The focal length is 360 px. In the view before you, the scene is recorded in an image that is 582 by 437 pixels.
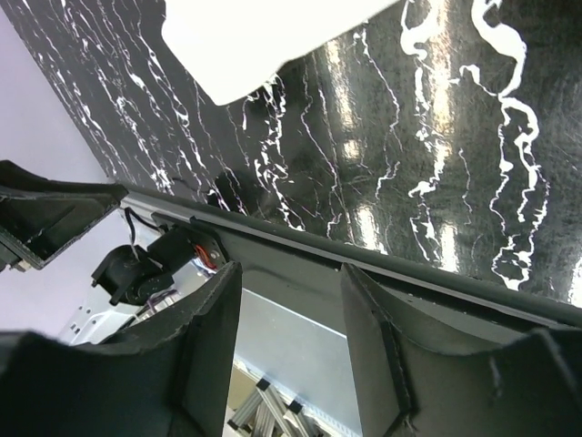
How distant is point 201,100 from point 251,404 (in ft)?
8.041

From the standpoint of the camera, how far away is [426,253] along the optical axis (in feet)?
0.965

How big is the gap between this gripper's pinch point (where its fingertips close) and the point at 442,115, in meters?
0.144

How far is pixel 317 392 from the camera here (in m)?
0.675

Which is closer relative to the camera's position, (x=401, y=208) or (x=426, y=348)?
(x=426, y=348)

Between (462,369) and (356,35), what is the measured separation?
223mm

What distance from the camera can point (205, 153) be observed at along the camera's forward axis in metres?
0.424

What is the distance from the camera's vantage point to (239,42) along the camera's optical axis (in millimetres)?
243

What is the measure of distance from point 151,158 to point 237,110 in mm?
254

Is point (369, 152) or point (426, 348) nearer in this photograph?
point (426, 348)

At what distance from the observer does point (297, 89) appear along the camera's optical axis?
0.912ft

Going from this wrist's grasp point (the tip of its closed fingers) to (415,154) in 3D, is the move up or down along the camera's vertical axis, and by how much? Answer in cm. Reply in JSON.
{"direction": "up", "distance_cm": 6.6}

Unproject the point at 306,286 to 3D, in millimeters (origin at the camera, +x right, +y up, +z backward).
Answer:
(14, -81, -452)

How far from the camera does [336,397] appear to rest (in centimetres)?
62.5

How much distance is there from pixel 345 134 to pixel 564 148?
0.457 ft

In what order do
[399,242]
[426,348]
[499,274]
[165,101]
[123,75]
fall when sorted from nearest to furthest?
1. [426,348]
2. [499,274]
3. [399,242]
4. [165,101]
5. [123,75]

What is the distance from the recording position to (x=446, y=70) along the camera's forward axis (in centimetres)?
20.1

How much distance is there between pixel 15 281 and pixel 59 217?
53.6 cm

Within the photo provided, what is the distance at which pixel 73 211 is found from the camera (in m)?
0.315

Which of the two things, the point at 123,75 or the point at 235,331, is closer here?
the point at 235,331

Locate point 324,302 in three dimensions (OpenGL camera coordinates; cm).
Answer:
(3.7, -10.1, -44.7)

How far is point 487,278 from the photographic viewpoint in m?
0.269

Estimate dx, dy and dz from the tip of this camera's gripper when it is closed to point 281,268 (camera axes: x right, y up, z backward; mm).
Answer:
(-15, -40, -318)

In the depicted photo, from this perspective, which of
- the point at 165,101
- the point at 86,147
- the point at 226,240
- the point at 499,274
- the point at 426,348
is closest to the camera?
the point at 426,348

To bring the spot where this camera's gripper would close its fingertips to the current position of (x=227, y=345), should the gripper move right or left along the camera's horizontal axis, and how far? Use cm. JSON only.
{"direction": "left", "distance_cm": 2.0}

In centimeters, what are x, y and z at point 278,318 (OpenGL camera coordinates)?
(-2.6, -15.4, -57.2)

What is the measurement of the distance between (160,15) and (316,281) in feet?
1.052
